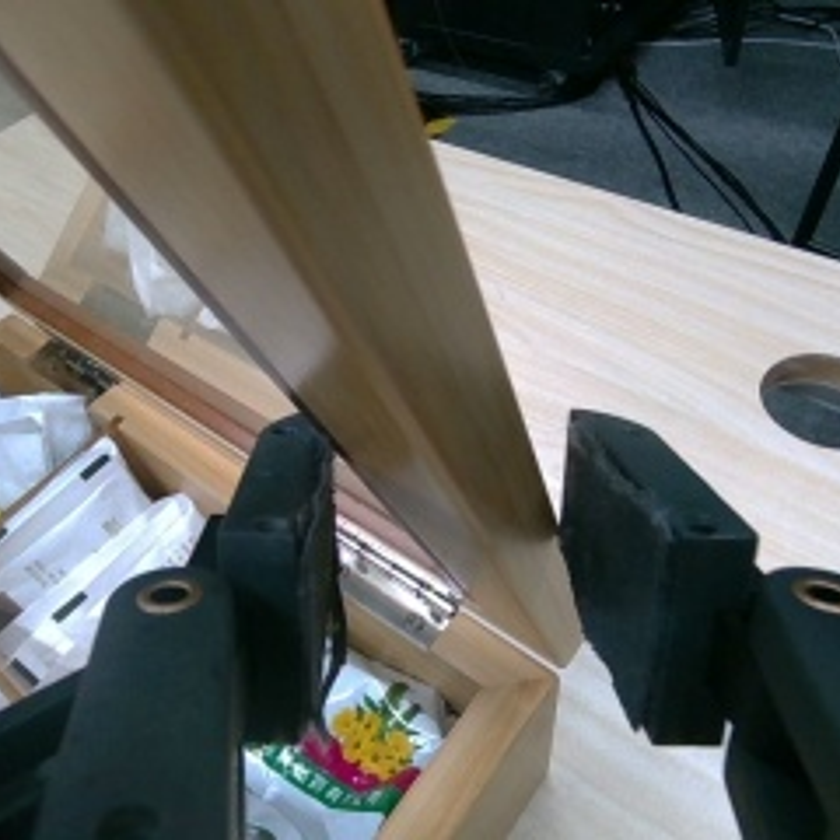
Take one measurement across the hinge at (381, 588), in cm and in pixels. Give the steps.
Physical size: about 1.4 cm
Edge pixels: (369, 606), (401, 561)
Size in pixels = sqrt((401 - 369)^2 + (606 - 561)^2) = 55 px
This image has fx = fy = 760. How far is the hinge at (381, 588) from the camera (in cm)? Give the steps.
Distance from the camera = focal length * physical size / size in pixels = 760 * 1.4 / 55 = 19.3 cm
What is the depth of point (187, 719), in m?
0.05
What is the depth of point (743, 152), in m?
1.49
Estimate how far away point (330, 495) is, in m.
0.09
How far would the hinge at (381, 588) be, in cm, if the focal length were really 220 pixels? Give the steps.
Distance from the camera = focal length * physical size / size in pixels = 220 * 1.4 / 55 = 5.6 cm
